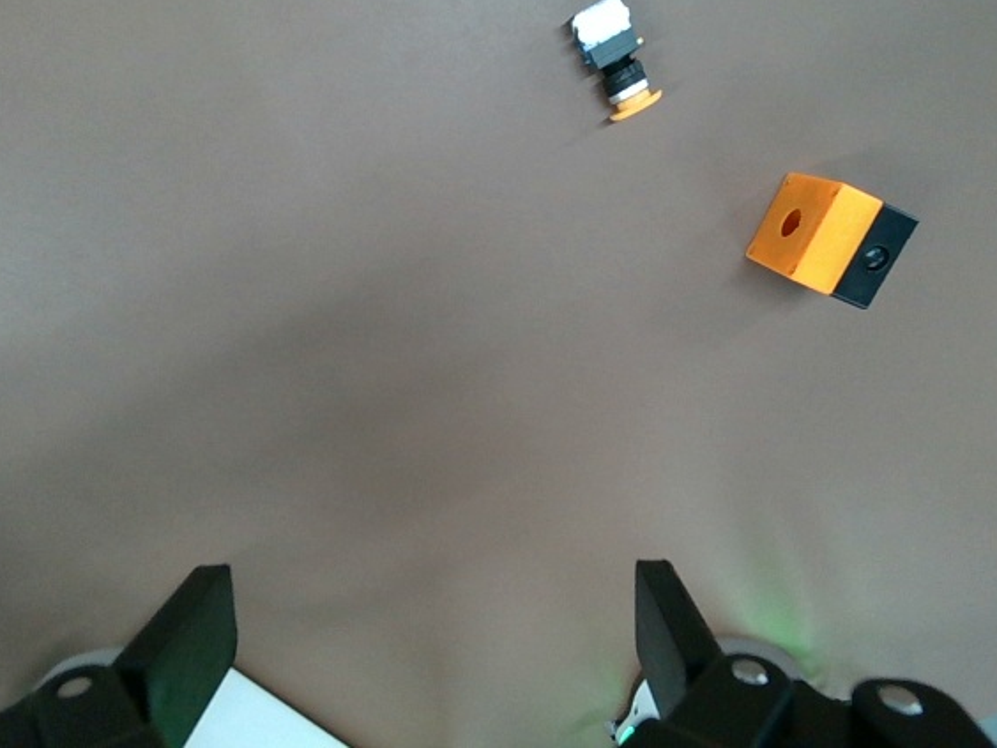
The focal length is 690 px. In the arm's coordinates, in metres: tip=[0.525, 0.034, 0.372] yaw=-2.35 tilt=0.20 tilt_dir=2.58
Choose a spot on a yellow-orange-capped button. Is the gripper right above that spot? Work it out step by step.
Yellow-orange-capped button: pixel (619, 57)
Going straight down, the gripper lands at: (438, 254)
Error right in the picture: about 0.125 m
Error up in the picture: about 0.139 m
Picture right, in the arm's axes = (cos(yaw), sin(yaw)) = (cos(-2.35), sin(-2.35)) = (-0.703, -0.711)
Picture up, in the arm's axes = (-sin(yaw), cos(yaw)) = (0.711, -0.703)
Move = error right * picture right + error up * picture up = 0.125 * (-0.703, -0.711) + 0.139 * (0.711, -0.703) = (0.011, -0.187) m
Goal = tip + move = (0.525, 0.034) + (0.011, -0.187) = (0.536, -0.153) m
Length of the move = sqrt(0.011^2 + (-0.187)^2) = 0.187 m
Lined up (within 0.02 m)? 0.187 >= 0.02, so no
